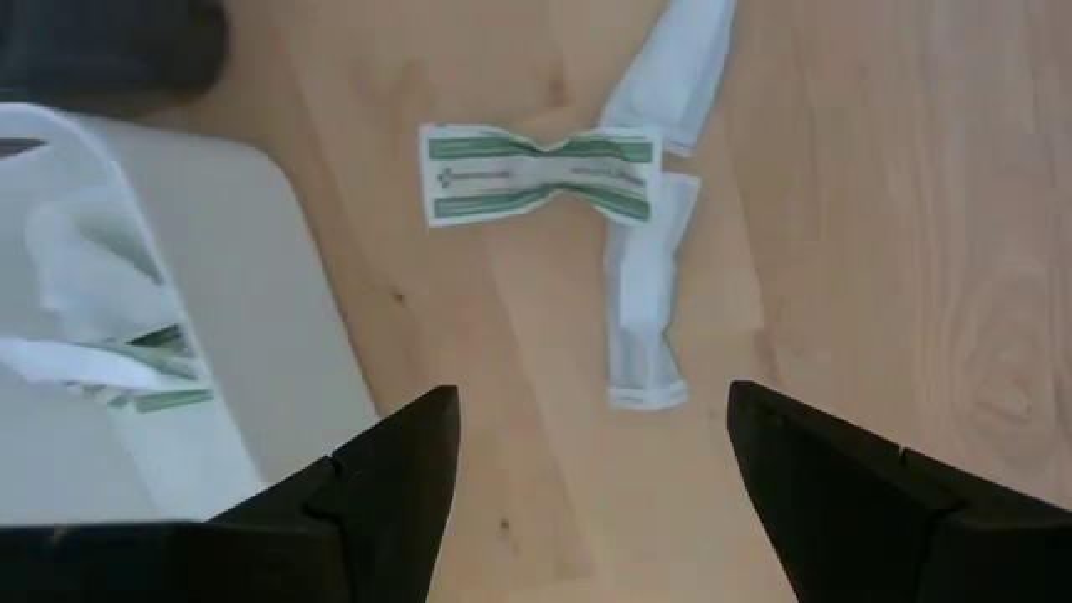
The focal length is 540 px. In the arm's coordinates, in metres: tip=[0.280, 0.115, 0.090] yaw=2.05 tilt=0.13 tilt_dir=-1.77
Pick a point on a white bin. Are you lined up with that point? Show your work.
White bin: at (201, 335)
Going straight down, the gripper lands at: (595, 290)
Offset right in the picture: about -0.100 m
Offset up in the picture: about 0.003 m
Picture right, in the arm's axes = (cos(yaw), sin(yaw)) = (cos(2.05), sin(2.05)) = (-0.461, 0.887)
Picture up, in the arm's axes = (-sin(yaw), cos(yaw)) = (-0.887, -0.461)
Move = offset right * picture right + offset up * picture up = -0.100 * (-0.461, 0.887) + 0.003 * (-0.887, -0.461) = (0.043, -0.090) m
New position = tip + move = (0.280, 0.115) + (0.043, -0.090) = (0.323, 0.025) m
Length of the move = sqrt(0.043^2 + (-0.090)^2) = 0.100 m
Lined up (within 0.02 m)? 0.100 >= 0.02, so no
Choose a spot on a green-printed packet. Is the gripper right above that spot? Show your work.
Green-printed packet: at (536, 175)
Going straight down, the gripper lands at: (595, 290)
Offset right in the picture: about -0.020 m
Offset up in the picture: about 0.041 m
Picture right, in the arm's axes = (cos(yaw), sin(yaw)) = (cos(2.05), sin(2.05)) = (-0.461, 0.887)
Picture up, in the arm's axes = (-sin(yaw), cos(yaw)) = (-0.887, -0.461)
Move = offset right * picture right + offset up * picture up = -0.020 * (-0.461, 0.887) + 0.041 * (-0.887, -0.461) = (-0.027, -0.037) m
New position = tip + move = (0.280, 0.115) + (-0.027, -0.037) = (0.253, 0.078) m
Length of the move = sqrt((-0.027)^2 + (-0.037)^2) = 0.046 m
Lined up (within 0.02 m)? 0.046 >= 0.02, so no
